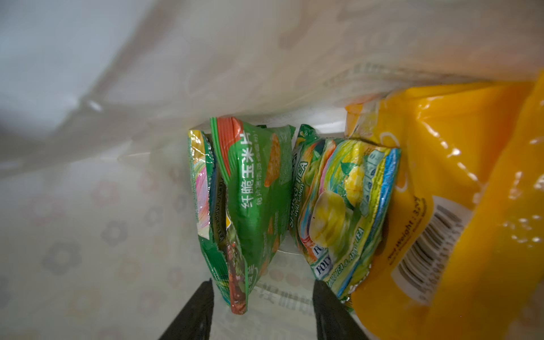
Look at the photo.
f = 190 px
* **depth gap the spot at pixel (312, 312) vs the spot at pixel (400, 158) (mm):** 104
* **the spot at pixel (380, 168)–the green-yellow packet near (339, 206) distance (mm):** 44
* **depth reading for the spot at pixel (417, 151) (mm):** 102
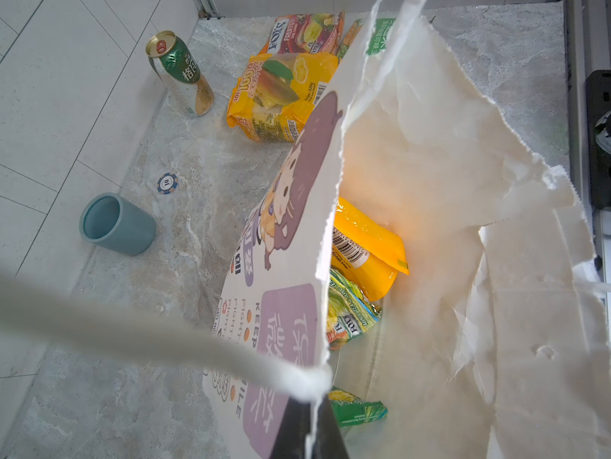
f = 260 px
* **depth gap the spot at pixel (599, 29) vs the spot at pixel (597, 377) (mm):** 280
* **the yellow packet near (279, 99)–the poker chip near (167, 184) distance (mm):** 250
* **depth reading for the yellow packet near (279, 99) (mm):** 436
